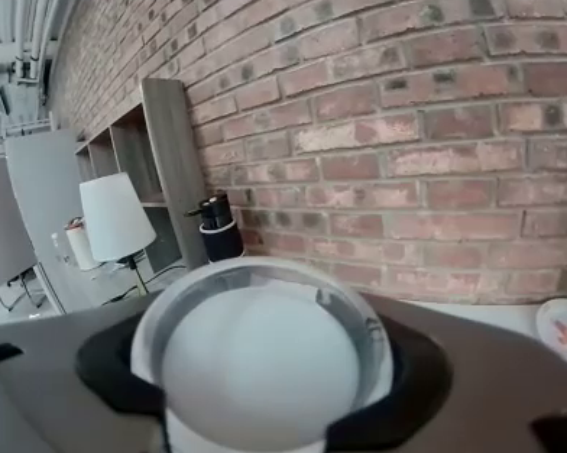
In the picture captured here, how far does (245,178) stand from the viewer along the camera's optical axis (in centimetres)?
52.5

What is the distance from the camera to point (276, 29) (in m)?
0.324

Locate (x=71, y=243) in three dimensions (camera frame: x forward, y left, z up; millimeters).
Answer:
(719, 920, -121)

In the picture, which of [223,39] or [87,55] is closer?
[223,39]

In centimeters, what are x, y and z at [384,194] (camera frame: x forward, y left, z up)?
(38.4, -18.4, 5.3)

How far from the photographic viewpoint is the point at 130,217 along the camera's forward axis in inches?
16.08

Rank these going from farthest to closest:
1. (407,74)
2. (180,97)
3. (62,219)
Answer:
(62,219)
(180,97)
(407,74)

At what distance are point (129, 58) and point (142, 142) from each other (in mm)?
374

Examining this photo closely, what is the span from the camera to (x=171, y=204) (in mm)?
510

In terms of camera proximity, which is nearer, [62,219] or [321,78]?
[321,78]

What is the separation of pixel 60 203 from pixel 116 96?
0.887m

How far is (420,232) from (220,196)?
42.1cm

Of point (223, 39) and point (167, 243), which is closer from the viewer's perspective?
point (223, 39)

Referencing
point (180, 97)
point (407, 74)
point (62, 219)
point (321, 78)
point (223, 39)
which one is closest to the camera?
point (407, 74)

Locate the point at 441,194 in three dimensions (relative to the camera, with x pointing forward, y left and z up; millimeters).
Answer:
(334, -270, 44)

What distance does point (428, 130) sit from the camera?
0.301 metres

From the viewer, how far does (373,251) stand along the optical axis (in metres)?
0.441

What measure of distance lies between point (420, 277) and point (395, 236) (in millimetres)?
102

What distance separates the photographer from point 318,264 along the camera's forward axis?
0.521 metres

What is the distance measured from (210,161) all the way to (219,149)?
0.167ft

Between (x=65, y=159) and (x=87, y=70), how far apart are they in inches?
23.96

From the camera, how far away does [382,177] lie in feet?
1.219

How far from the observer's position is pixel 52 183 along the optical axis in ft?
3.063
